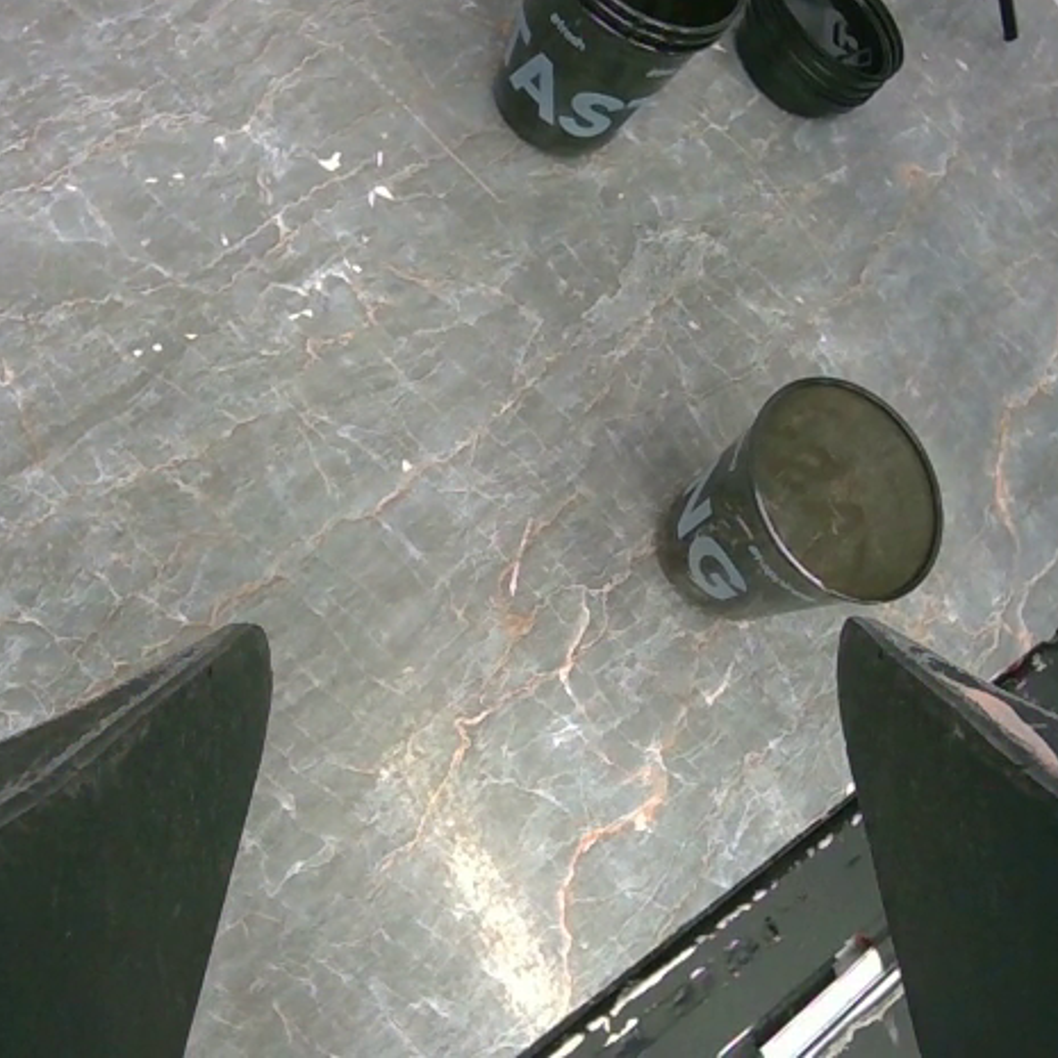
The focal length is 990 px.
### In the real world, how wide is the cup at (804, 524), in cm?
10.3 centimetres

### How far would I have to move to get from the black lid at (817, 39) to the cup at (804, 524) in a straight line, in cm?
33.3 centimetres

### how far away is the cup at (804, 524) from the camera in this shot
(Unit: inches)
13.7 inches

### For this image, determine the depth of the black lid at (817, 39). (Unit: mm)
540 millimetres

